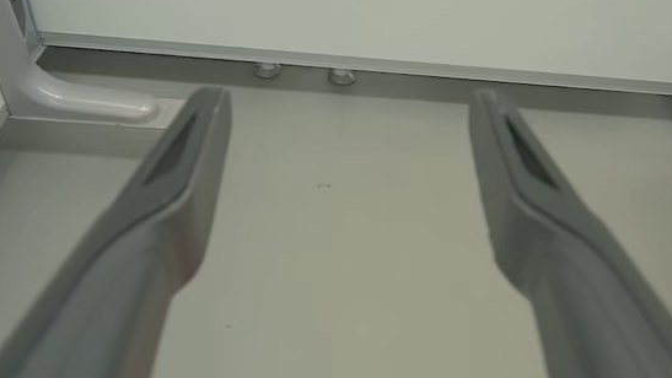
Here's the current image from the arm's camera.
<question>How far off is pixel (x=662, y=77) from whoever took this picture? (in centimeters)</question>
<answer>73.8cm, roughly.</answer>
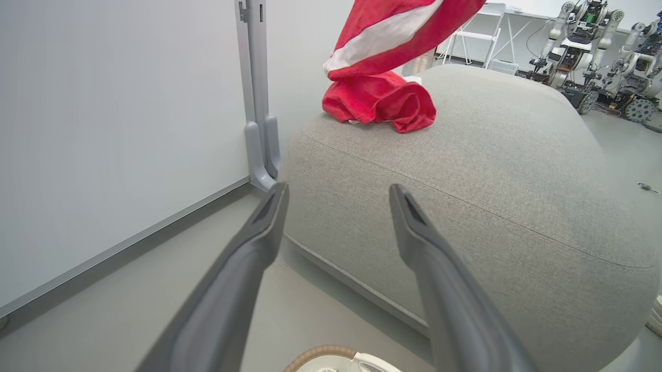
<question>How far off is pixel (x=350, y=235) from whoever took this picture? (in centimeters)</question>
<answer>39.5cm, roughly.</answer>
